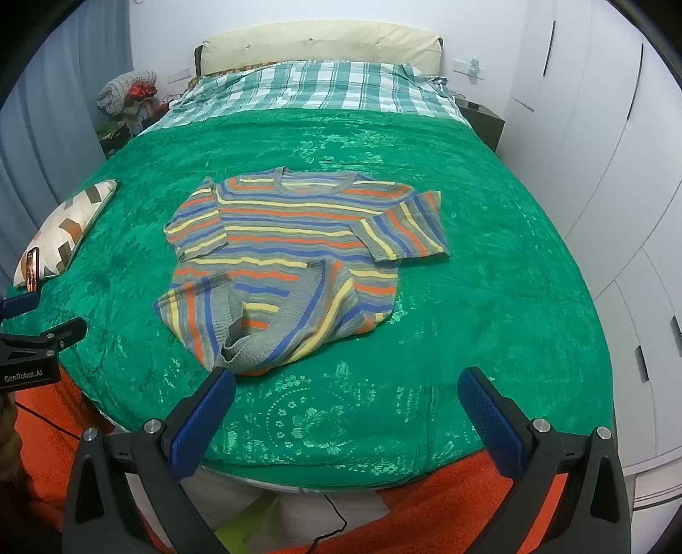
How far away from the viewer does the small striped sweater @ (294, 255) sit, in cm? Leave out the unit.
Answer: 39.8
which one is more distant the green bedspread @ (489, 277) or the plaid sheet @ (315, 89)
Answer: plaid sheet
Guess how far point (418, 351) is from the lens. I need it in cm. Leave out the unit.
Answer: 31.5
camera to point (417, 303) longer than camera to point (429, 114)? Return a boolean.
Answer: False
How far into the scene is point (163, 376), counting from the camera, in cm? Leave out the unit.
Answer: 27.8
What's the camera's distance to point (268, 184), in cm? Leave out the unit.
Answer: 52.0
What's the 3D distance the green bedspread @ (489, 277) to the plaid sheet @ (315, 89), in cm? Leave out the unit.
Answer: 137.7
